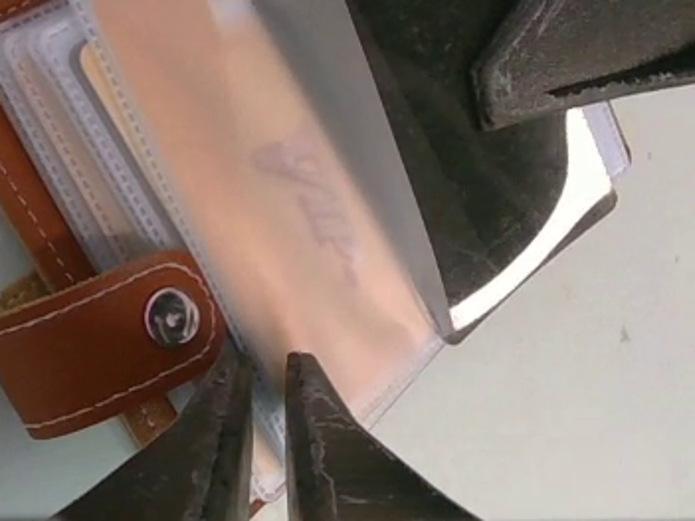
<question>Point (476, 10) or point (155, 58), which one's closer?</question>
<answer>point (155, 58)</answer>
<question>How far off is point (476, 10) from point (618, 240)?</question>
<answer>9.7 cm</answer>
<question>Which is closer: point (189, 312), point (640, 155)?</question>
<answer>point (189, 312)</answer>
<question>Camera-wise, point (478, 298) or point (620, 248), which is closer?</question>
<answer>point (478, 298)</answer>
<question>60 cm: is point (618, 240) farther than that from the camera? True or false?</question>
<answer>false</answer>
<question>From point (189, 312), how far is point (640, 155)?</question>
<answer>17.0 cm</answer>
